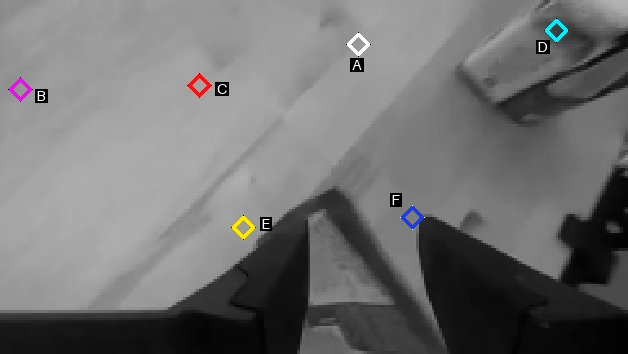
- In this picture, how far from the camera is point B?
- 198mm
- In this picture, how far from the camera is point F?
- 250mm
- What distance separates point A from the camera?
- 264mm
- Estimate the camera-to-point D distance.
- 207mm
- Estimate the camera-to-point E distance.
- 217mm
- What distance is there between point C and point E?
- 90mm
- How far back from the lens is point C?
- 226mm
